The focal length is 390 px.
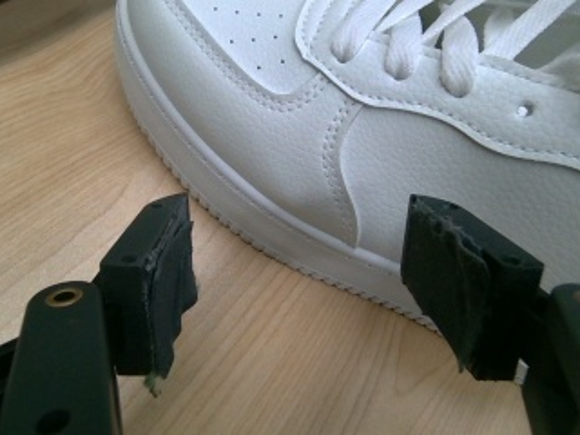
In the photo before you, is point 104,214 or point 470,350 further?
point 104,214

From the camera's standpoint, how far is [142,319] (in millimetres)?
70

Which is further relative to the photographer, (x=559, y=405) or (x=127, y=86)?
(x=127, y=86)

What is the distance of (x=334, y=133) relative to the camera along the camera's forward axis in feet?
0.39

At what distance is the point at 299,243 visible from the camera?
140mm

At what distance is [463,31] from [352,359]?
114mm

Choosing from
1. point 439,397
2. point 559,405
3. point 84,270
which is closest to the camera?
point 559,405

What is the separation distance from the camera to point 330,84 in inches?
4.59

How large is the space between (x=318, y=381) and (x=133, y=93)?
0.13 meters

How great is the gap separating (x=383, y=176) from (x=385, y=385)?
81mm

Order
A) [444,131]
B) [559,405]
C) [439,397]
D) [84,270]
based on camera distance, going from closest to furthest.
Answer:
[559,405] → [444,131] → [84,270] → [439,397]

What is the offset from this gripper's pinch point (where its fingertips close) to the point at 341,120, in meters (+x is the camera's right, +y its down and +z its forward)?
(0.014, -0.030, 0.005)

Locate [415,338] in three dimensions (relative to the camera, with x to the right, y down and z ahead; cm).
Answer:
(5.0, 4.8, 16.1)

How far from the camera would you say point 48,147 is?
0.14 metres

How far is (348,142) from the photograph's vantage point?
0.12 metres

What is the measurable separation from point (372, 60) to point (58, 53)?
0.14 meters

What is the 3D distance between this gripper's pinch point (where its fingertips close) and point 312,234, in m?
0.02

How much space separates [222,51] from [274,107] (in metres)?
0.03

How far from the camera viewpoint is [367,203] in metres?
0.12

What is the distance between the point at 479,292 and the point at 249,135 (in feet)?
0.26

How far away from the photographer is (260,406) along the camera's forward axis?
13.2 centimetres

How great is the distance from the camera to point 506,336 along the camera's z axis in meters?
0.08

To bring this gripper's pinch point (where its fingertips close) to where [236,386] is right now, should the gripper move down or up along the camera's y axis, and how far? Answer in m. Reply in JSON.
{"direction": "down", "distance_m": 0.056}

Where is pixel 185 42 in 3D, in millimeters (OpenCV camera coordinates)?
(-34, -57, 125)

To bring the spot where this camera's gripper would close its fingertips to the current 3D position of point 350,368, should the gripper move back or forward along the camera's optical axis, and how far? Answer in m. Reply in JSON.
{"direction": "forward", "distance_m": 0.036}

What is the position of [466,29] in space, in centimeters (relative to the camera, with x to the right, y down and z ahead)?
(4.8, -5.2, 11.2)

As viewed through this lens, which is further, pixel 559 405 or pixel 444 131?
pixel 444 131
